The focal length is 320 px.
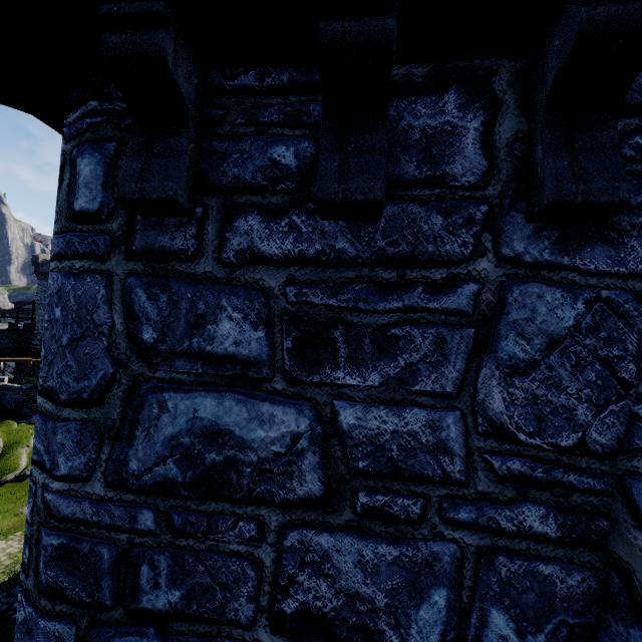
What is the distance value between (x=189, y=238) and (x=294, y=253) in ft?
1.94

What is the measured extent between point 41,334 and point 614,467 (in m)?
71.3

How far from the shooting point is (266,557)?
1.61 meters

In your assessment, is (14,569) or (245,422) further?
(14,569)

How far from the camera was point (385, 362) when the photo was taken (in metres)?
1.59

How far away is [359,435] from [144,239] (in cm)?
156

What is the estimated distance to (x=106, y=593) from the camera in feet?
5.57

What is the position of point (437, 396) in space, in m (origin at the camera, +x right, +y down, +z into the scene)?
(0.57, 0.37, 1.55)

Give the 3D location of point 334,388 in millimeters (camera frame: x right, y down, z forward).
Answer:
(68, 340, 1613)

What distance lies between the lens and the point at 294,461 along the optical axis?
5.31 ft

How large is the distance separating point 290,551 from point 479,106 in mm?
2407

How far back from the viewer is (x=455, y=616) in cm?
150

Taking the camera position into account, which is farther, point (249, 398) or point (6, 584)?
point (6, 584)

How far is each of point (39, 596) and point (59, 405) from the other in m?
1.04

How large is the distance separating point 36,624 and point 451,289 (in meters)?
2.86

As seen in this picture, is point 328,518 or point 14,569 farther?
point 14,569

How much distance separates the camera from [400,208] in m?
1.62

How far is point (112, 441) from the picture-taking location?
5.70 ft

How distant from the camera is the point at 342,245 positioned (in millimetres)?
1646

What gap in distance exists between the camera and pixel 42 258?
176 ft

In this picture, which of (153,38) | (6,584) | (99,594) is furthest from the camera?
(6,584)

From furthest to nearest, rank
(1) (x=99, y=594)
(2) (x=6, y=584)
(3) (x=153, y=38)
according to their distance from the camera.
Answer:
1. (2) (x=6, y=584)
2. (1) (x=99, y=594)
3. (3) (x=153, y=38)

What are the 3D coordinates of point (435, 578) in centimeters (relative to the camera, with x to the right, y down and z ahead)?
(54, 121, 151)
